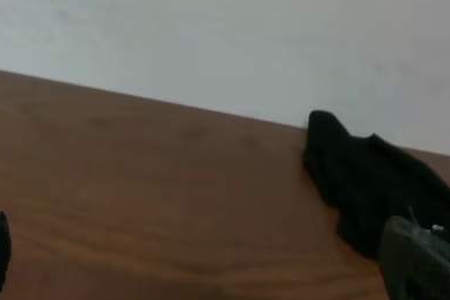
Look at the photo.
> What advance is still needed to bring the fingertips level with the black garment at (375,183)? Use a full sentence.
Depth-wise, along the approach, the black garment at (375,183) lies in front of the fingers by 0.312 m.
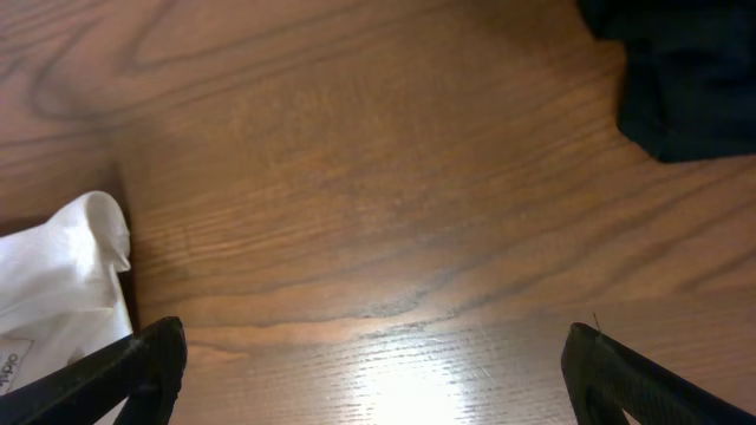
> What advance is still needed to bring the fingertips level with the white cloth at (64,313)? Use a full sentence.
Depth-wise, along the approach, the white cloth at (64,313) lies in front of the fingers by 0.159 m.
